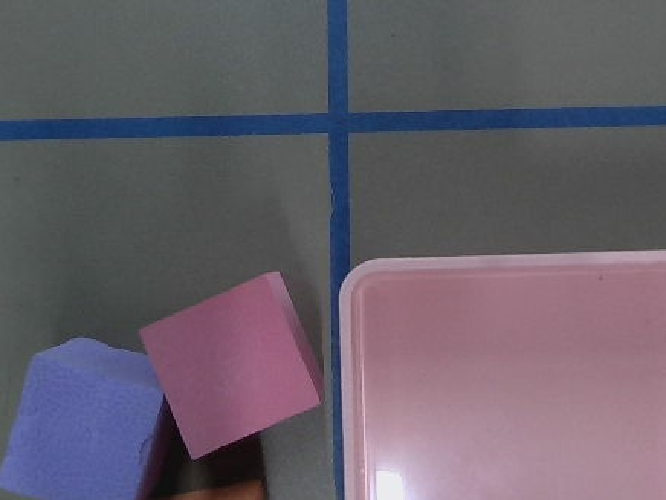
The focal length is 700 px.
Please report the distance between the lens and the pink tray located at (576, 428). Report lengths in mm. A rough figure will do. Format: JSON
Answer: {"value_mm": 352}
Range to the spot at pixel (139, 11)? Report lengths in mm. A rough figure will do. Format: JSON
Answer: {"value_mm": 354}
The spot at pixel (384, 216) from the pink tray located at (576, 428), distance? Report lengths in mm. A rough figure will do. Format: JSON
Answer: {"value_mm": 141}
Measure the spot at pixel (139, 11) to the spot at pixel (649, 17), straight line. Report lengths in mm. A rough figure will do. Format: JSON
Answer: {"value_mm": 257}
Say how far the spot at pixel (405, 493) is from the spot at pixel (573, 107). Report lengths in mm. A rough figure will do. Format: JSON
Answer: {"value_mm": 210}
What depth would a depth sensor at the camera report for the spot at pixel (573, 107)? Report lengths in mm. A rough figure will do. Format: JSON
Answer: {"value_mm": 355}
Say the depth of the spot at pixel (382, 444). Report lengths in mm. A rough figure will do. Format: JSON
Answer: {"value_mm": 353}
